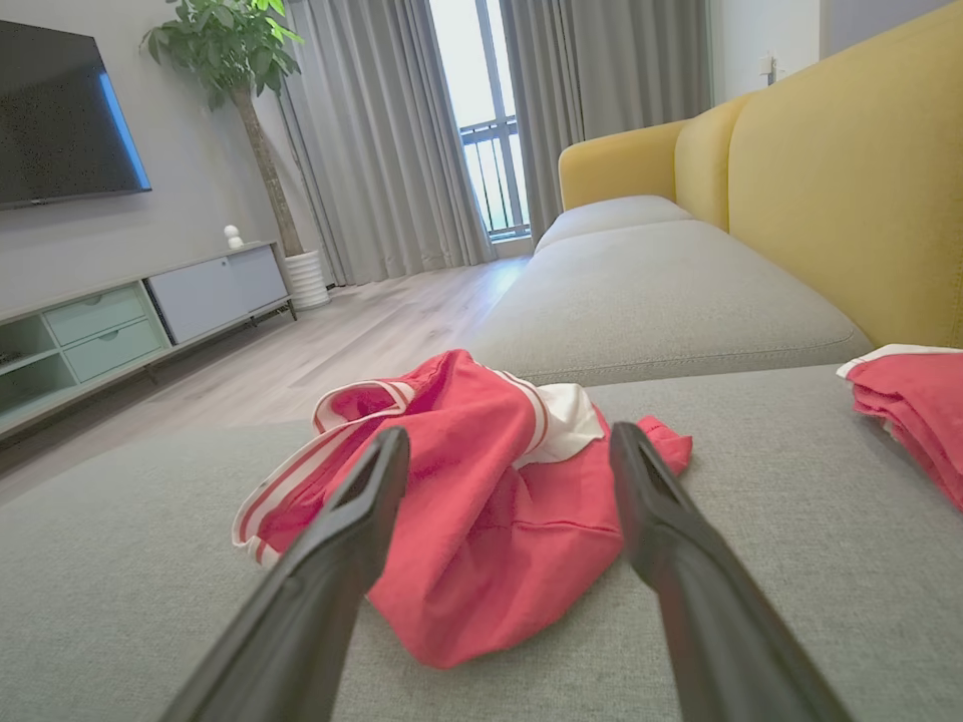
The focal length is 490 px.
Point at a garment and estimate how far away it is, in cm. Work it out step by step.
Position in the image: (482, 482)
Opposite edges: (379, 610), (523, 381)
Size in pixels = √((523 - 379)² + (610 - 381)²) = 271 px
Real size ≈ 13.3 cm
Distance from the camera = focal length × real size / size in pixels = 490 × 13.3 / 271 = 24.0 cm
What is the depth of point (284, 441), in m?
0.484
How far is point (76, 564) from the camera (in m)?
0.349
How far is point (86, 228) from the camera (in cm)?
225.6
